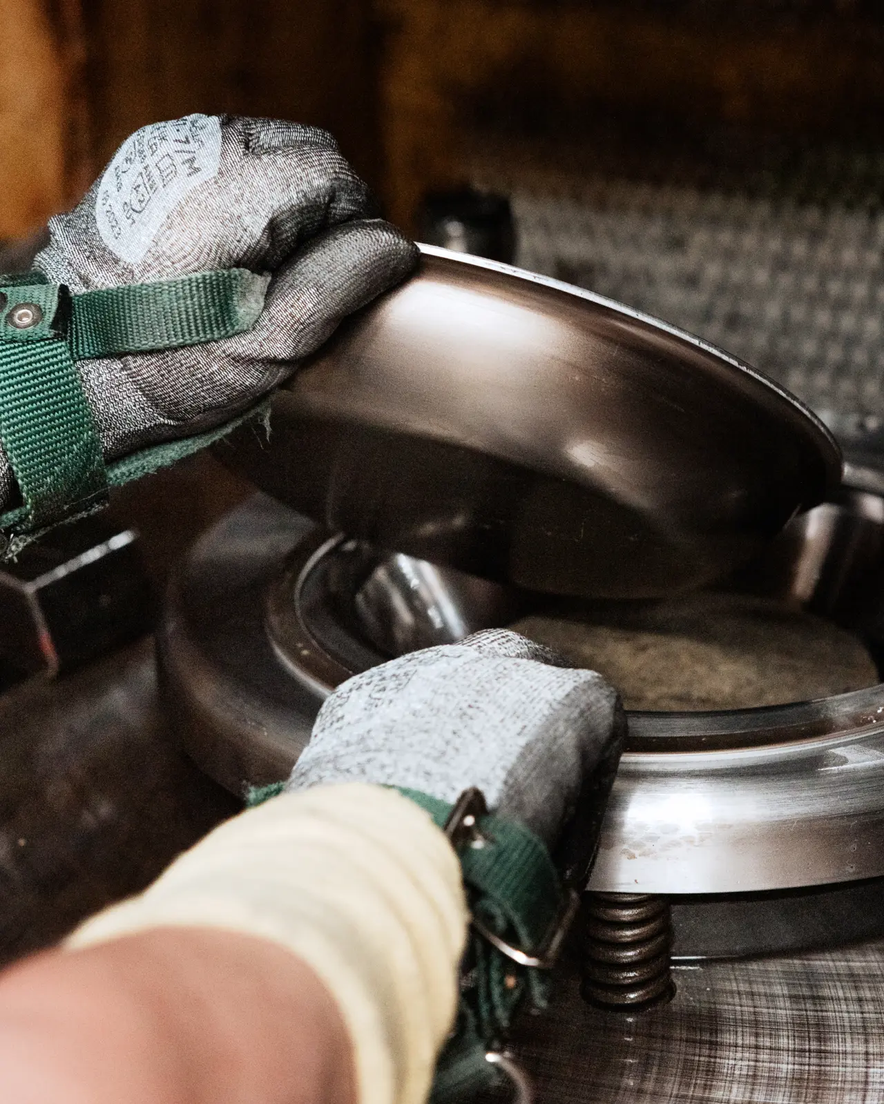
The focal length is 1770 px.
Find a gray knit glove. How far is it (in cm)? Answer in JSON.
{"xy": [472, 729], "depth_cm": 53.0}
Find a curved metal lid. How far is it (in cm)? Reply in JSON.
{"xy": [536, 436], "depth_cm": 63.5}
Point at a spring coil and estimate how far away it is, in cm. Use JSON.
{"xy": [627, 950], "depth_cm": 61.6}
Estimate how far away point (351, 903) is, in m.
0.454
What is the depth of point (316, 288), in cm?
62.5
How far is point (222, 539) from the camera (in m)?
0.834
